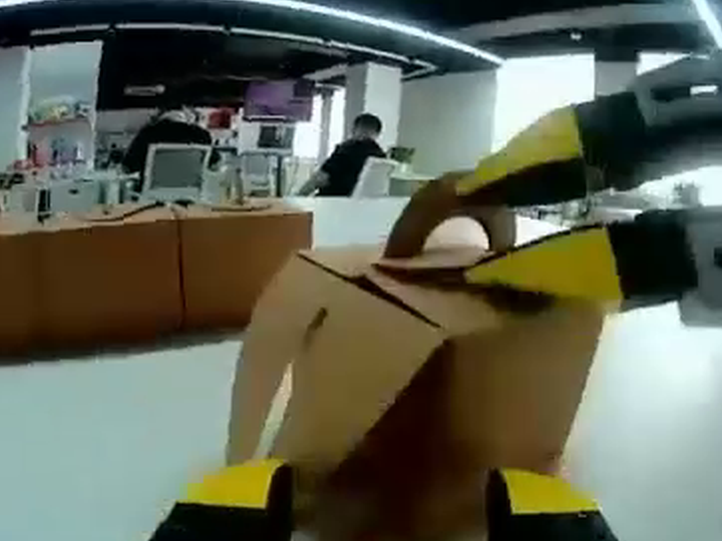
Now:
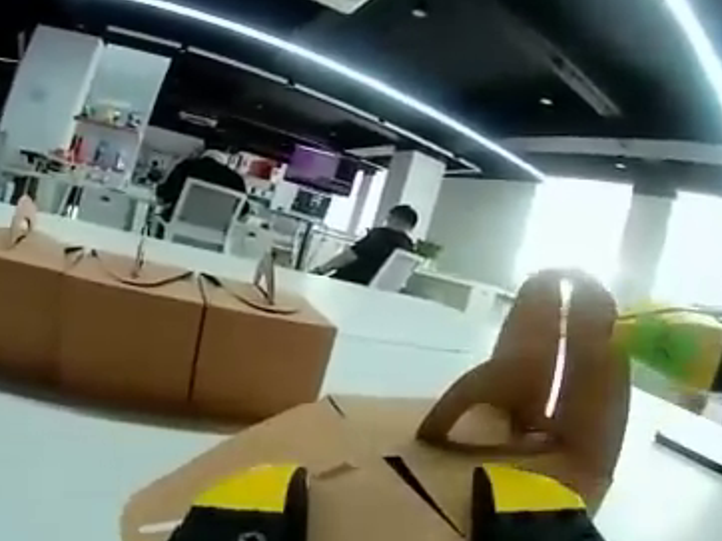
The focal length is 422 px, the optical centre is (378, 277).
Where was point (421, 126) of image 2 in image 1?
[369, 37]
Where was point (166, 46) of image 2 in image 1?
[94, 31]
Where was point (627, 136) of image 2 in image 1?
[577, 7]
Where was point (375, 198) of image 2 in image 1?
[339, 118]
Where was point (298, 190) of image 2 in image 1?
[260, 127]
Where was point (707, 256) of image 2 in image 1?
hidden
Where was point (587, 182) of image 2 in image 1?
[546, 59]
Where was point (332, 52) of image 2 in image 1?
out of view
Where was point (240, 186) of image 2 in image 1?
[203, 139]
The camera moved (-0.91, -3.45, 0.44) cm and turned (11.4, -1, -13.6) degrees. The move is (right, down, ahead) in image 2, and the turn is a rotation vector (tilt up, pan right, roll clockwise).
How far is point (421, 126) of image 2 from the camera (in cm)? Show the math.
Match in image 1: (369, 37)
Lens distortion: too large to triangulate
Estimated depth: about 503.9 cm
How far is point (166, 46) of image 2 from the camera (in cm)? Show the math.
Match in image 1: (94, 31)
Lens distortion: too large to triangulate
Estimated depth: about 396.0 cm
